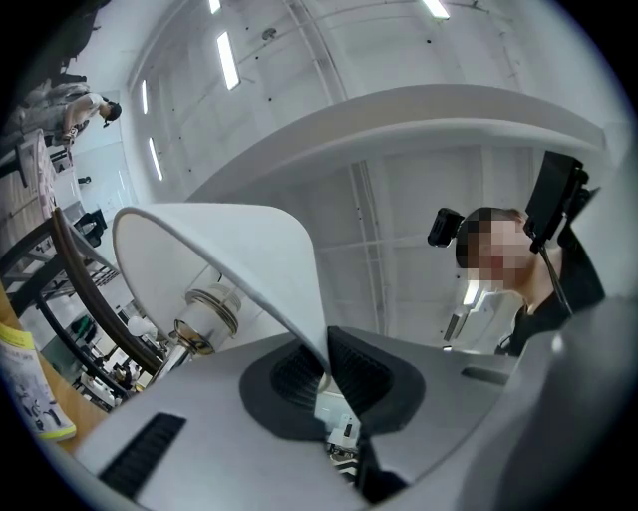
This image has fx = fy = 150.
the spot at [302, 131] further from lens than the spot at [238, 133]
A. No B. Yes
=> A
the spot at [361, 317] further from lens than the spot at [384, 174]
A. No B. Yes
=> B
the spot at [370, 188] further from lens than the spot at [361, 247]
A. No B. Yes
=> A
Is the camera more than 1 meter away from the spot at [420, 307]?
A. Yes B. No
=> A
Determine the distance from the spot at [361, 247] to the spot at [238, 133].
A. 4.92 meters B. 7.65 meters C. 3.16 meters D. 2.03 meters
=> C
